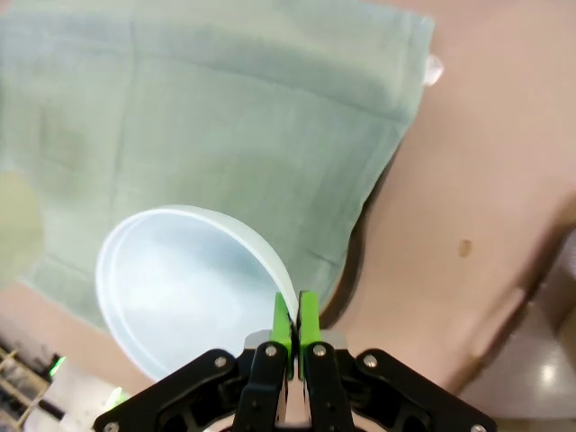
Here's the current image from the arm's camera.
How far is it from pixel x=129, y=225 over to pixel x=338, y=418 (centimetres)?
Roughly 12.7 cm.
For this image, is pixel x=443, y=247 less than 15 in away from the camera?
Yes.
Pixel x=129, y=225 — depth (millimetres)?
Roughly 148 mm.
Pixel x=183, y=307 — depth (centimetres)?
Roughly 17.6 cm.
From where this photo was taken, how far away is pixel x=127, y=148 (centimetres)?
Roughly 23.2 cm.
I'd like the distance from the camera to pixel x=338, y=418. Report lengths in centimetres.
Roughly 7.5 cm.
